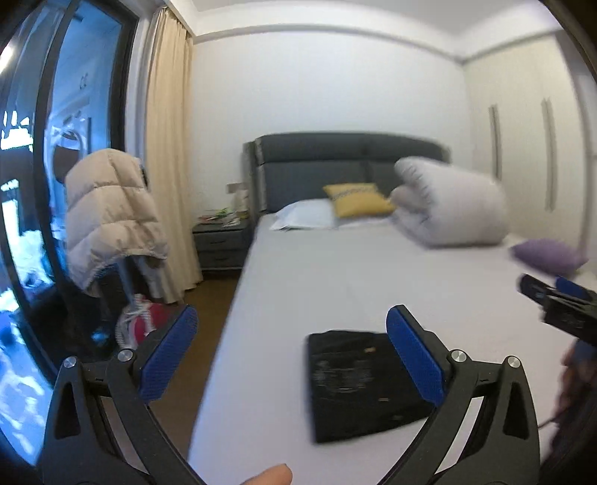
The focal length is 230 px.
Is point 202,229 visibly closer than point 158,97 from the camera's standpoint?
No

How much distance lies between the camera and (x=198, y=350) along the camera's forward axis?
50.35 inches

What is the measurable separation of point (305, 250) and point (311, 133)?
1.480 m

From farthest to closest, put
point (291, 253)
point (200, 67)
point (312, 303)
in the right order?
point (200, 67) → point (291, 253) → point (312, 303)

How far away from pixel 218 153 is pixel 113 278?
1584 millimetres

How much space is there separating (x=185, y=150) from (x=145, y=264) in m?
1.435

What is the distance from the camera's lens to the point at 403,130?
6.842ft

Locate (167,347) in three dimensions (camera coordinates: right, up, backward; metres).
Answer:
(-0.050, -0.041, -0.075)

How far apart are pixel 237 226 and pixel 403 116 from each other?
2126mm

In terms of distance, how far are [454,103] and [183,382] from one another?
376.3 centimetres

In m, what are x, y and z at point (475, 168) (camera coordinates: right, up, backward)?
(2.410, 1.004, -2.184)

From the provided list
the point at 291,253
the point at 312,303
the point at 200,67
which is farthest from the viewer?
the point at 200,67

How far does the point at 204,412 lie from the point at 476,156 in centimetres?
348.8

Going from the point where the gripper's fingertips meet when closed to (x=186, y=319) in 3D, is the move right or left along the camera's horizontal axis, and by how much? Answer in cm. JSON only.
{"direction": "left", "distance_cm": 4.9}

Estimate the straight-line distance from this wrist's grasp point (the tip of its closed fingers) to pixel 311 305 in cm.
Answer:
56.5

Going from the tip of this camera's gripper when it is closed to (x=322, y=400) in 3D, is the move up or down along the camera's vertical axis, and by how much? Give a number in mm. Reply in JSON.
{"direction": "down", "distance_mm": 227}

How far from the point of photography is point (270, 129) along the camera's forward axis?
2106 mm

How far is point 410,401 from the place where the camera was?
11.03 inches

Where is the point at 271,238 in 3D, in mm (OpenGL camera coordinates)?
(-131, 33, -1398)

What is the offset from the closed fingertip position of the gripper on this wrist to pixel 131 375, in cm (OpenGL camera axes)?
(-5.3, -0.9, 7.7)

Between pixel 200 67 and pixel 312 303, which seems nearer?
pixel 312 303

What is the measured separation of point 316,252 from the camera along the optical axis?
44.64 inches

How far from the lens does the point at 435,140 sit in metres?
2.104

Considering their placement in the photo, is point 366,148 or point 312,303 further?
point 366,148

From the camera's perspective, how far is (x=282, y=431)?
0.284m

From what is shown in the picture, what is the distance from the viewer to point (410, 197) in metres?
1.342

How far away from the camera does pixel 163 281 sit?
1687mm
